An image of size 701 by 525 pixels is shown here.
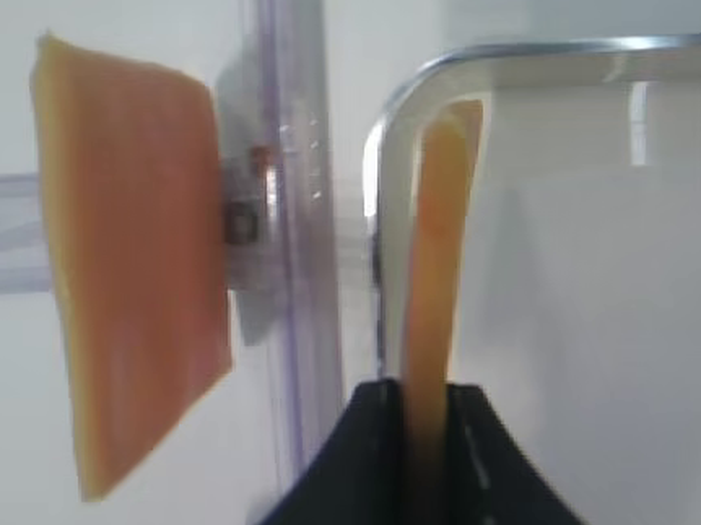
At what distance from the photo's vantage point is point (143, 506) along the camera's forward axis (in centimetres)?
26.4

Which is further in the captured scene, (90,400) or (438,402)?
(90,400)

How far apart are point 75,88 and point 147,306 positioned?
4.9cm

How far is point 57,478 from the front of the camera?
0.265m

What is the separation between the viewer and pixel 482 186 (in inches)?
8.98

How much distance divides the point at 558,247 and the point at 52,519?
0.596 feet

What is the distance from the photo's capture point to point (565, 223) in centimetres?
22.8

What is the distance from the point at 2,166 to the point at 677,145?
19.5 centimetres

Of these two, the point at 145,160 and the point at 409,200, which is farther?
the point at 409,200

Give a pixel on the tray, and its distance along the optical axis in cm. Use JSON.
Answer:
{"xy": [657, 46], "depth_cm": 20.7}

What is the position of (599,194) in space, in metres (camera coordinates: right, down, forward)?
(0.072, -0.020, 0.224)

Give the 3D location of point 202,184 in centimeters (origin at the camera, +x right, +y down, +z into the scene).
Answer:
(-3.8, -2.0, 20.6)

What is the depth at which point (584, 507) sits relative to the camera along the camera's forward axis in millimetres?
247

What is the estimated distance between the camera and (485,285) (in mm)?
235

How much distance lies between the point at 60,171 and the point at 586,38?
0.143 meters

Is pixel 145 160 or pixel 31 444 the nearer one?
pixel 145 160

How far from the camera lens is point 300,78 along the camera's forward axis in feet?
0.738

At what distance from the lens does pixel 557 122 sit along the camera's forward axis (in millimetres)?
221
